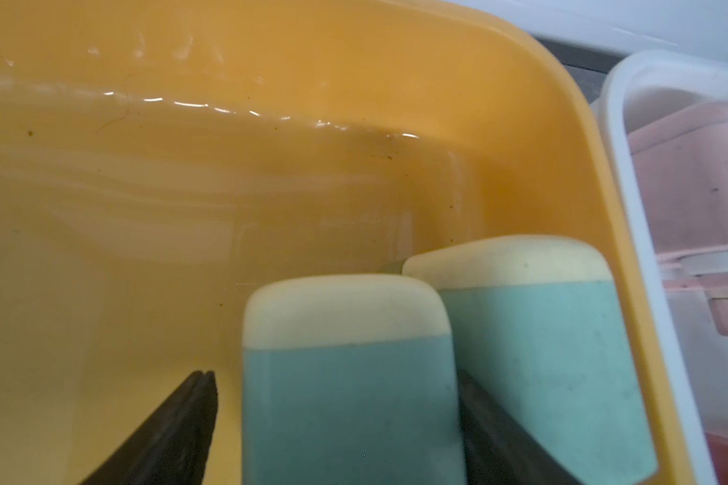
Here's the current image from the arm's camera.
Query: How far do I need to slide sideways to line up with the yellow plastic bin at column 169, row 124?
A) 7.8 cm to the left B) 7.8 cm to the right
Result: A)
Query: How far must you still advance to be level with the yellow plastic bin at column 169, row 124?
A) 9.6 cm B) 5.4 cm
Result: A)
Query: The yellow plastic bin at column 169, row 124 relative to the end effector axis, up/down, as seen from the wrist camera?
A) 5.0 cm down B) 5.0 cm up
Result: B)
